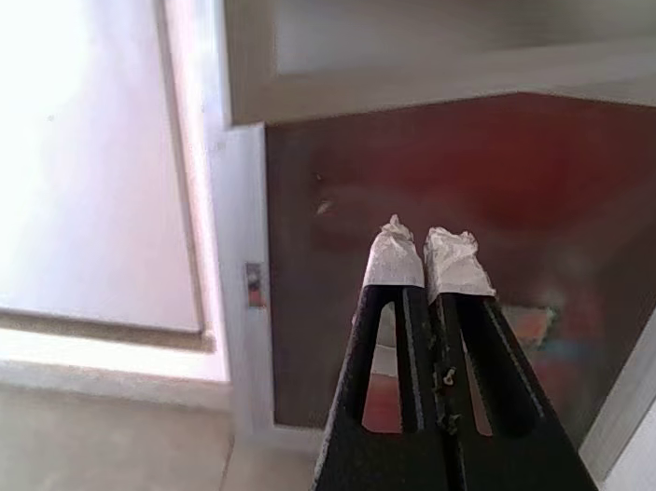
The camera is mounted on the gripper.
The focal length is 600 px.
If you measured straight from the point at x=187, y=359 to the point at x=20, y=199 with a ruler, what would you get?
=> approx. 45 centimetres
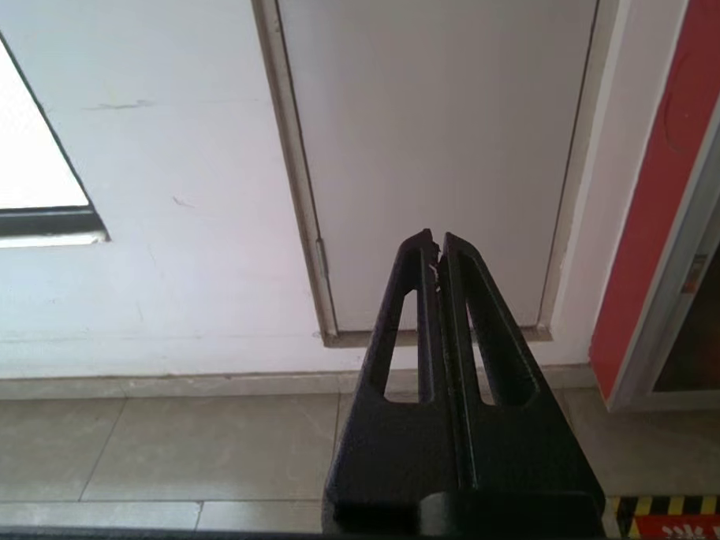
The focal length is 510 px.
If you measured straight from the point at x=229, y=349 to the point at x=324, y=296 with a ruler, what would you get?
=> approx. 31 centimetres
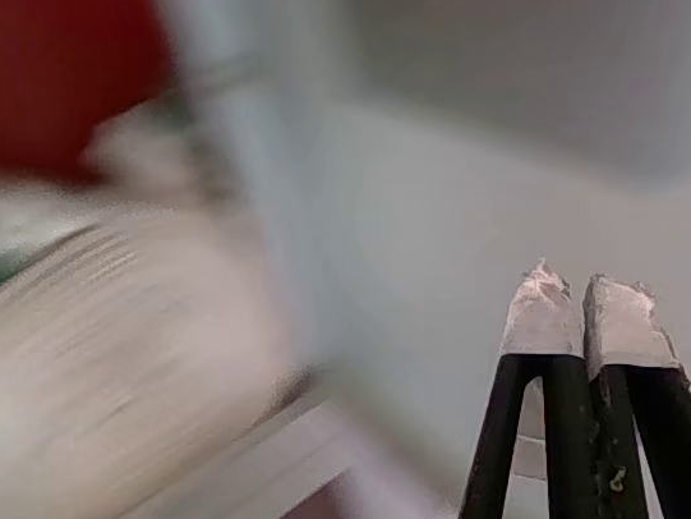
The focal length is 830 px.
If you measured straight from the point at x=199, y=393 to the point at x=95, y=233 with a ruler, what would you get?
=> approx. 14 centimetres
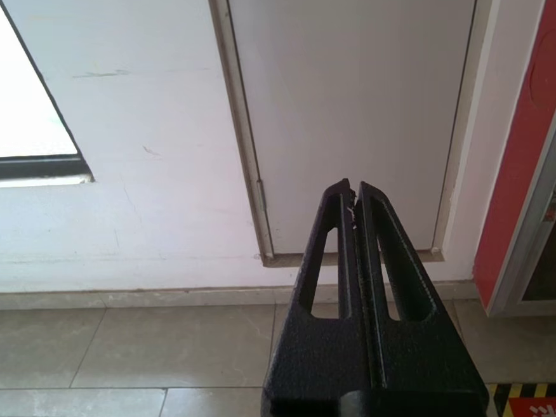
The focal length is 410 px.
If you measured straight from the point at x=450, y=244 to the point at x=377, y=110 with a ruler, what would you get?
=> approx. 49 centimetres
